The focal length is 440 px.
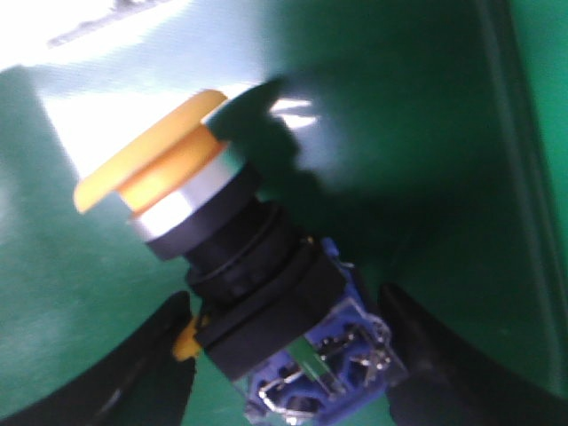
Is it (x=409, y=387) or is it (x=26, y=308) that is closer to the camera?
(x=409, y=387)

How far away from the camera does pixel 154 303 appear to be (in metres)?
0.143

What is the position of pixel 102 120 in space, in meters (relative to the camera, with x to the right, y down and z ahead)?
(-0.053, -0.025, 0.131)

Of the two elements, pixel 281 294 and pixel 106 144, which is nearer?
pixel 281 294

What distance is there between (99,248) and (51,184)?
0.025 m

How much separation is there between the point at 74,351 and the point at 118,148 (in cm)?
7.3

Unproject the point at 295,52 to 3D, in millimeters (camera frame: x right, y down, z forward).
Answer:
(4, -41, 121)

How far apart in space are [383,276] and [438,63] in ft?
0.208

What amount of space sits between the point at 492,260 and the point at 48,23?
148 mm

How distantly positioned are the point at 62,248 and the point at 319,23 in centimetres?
10.5

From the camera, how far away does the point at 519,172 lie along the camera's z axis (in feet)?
0.407

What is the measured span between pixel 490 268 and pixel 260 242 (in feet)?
0.262

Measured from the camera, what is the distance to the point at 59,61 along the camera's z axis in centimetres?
13.0

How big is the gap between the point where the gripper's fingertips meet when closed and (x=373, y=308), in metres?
0.026

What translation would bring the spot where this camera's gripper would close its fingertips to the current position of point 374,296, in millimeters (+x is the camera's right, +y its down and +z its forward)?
(26, -3, 20)

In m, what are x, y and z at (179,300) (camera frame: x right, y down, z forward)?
(-0.024, 0.023, 0.102)

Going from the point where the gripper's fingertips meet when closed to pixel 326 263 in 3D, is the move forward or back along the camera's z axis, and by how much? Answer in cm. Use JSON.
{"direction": "back", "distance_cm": 2.5}

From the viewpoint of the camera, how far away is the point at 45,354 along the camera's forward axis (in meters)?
0.153

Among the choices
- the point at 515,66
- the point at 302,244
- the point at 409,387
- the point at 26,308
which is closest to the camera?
the point at 409,387

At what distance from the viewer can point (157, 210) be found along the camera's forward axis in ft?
0.275

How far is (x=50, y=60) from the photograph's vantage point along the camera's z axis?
0.427 feet

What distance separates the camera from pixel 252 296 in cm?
8.7

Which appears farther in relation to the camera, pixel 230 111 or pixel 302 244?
pixel 230 111

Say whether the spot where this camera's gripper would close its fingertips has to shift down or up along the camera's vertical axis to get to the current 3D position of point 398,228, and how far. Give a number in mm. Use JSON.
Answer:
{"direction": "up", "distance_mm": 24}

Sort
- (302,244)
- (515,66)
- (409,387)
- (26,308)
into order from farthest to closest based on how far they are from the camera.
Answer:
1. (26,308)
2. (515,66)
3. (302,244)
4. (409,387)

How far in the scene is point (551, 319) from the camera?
0.134m

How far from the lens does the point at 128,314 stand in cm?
14.5
